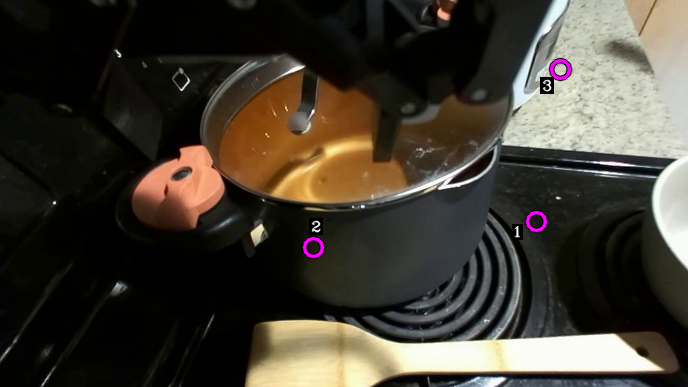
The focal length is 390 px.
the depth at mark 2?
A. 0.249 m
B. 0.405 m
A
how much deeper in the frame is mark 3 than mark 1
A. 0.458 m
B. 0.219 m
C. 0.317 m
B
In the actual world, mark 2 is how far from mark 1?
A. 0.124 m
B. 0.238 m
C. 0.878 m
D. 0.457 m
B
